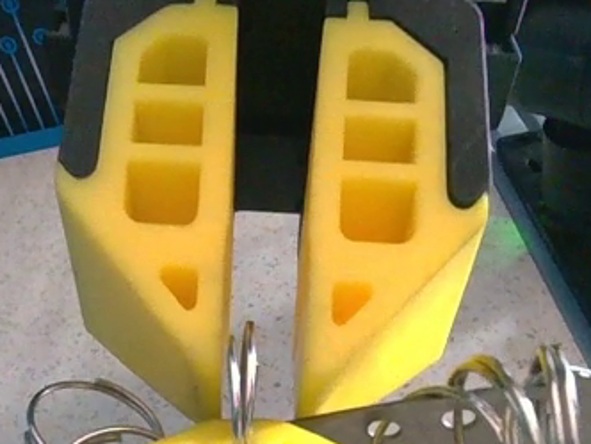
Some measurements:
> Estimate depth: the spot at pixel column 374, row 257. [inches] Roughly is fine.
Approximately 4 in.
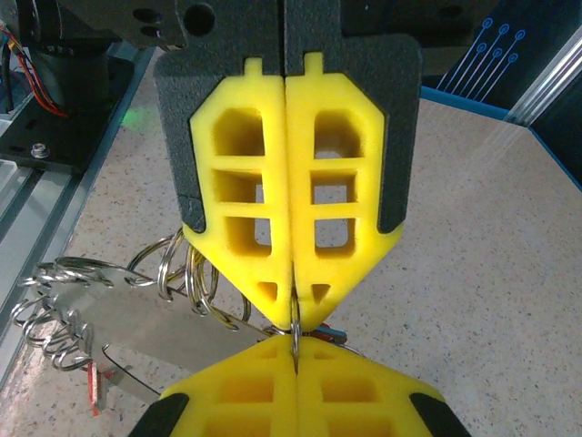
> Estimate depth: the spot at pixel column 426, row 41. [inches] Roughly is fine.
Approximately 4 in.
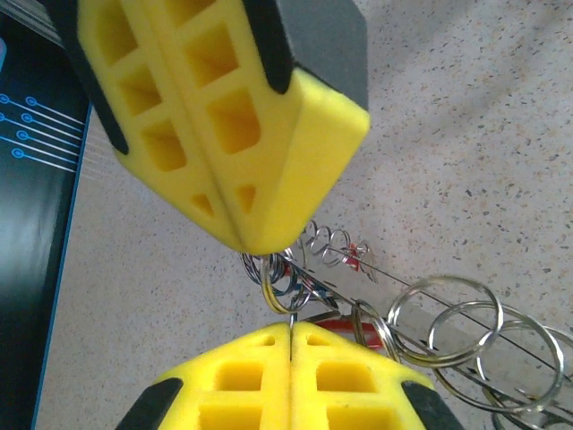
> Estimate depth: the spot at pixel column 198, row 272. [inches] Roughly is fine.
Approximately 15 in.
